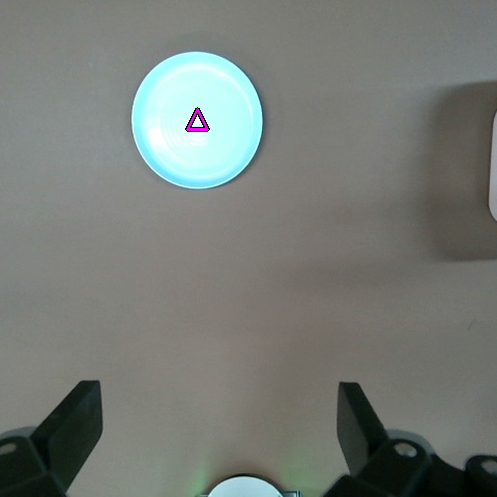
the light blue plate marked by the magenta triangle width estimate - 18.5 cm
